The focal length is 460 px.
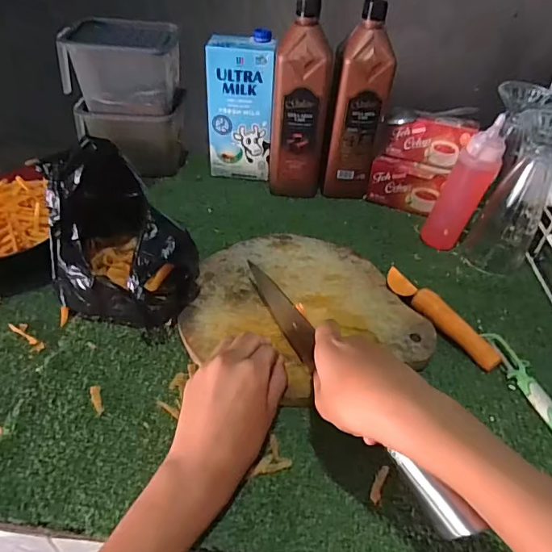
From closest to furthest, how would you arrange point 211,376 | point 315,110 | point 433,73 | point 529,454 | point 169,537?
point 169,537, point 211,376, point 529,454, point 315,110, point 433,73

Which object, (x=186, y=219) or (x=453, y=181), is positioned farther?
(x=186, y=219)

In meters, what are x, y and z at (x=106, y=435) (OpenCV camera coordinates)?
(-0.144, 0.135, 0.387)

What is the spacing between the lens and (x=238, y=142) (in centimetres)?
69.6

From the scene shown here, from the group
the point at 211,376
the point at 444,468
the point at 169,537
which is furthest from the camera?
the point at 211,376

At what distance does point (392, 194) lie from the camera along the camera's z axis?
0.686m

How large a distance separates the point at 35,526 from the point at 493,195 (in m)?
0.587

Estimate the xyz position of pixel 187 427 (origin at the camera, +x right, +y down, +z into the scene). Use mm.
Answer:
(-69, 118, 355)

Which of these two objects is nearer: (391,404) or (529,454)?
(391,404)

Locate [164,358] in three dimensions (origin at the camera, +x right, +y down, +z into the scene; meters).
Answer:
(-0.112, 0.083, 0.458)

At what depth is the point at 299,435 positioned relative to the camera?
15.72 inches

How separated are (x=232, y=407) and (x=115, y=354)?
0.169m

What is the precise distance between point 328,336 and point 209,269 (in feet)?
0.734

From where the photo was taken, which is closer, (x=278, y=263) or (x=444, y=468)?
(x=444, y=468)

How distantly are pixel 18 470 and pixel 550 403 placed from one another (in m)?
0.474

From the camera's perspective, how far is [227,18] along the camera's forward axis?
56.74 inches

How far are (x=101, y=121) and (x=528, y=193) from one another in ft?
1.960

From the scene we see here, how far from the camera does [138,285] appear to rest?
0.405 m

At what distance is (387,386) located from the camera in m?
0.291

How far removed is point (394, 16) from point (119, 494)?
5.324ft

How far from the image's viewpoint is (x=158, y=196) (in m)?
0.675

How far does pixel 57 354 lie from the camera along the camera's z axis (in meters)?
0.452

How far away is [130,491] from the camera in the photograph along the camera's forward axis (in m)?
0.354
